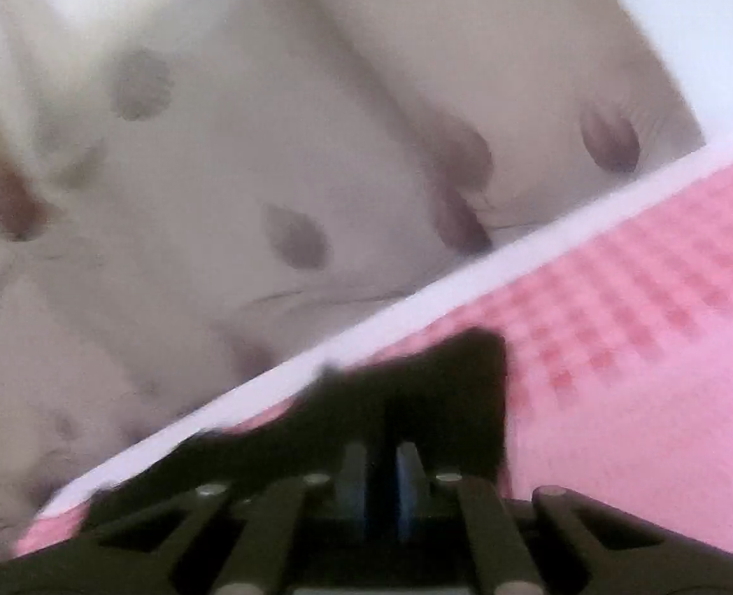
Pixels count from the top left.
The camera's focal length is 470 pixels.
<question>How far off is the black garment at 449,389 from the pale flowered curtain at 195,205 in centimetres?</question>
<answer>My estimate is 34.1 cm.</answer>
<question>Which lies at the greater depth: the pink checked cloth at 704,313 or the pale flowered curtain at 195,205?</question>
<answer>The pale flowered curtain is the farther one.</answer>
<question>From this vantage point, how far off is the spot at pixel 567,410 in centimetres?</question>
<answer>That's 21.5 cm.</answer>
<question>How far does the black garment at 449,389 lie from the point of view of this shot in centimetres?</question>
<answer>It's 24.7 cm away.</answer>
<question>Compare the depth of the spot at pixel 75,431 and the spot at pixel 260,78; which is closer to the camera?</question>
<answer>The spot at pixel 260,78 is closer.</answer>
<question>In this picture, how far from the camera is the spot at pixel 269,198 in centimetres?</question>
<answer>Approximately 45.4 cm.</answer>
